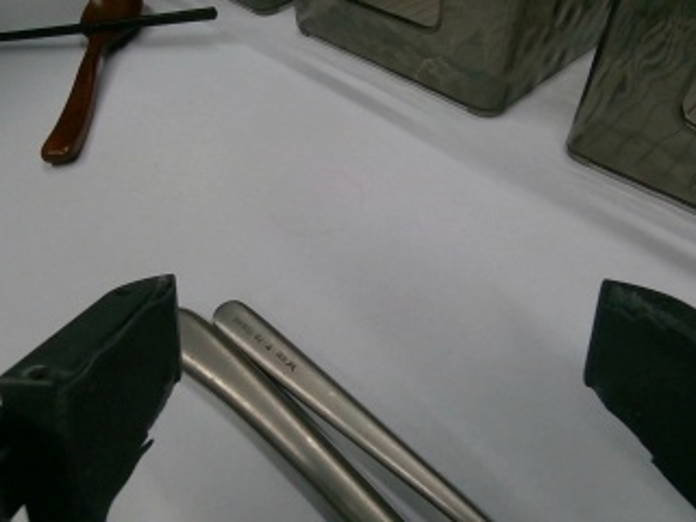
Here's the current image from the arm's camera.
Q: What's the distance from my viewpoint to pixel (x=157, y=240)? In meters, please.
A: It's 0.187 meters away.
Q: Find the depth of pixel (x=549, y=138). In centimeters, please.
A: That's 21.1 centimeters.
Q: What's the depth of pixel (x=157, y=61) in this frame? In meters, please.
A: Depth: 0.280 meters.
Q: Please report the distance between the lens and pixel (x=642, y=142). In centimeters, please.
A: 17.8 centimeters from the camera.
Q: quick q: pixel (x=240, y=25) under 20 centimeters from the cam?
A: No
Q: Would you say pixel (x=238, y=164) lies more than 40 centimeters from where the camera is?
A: No
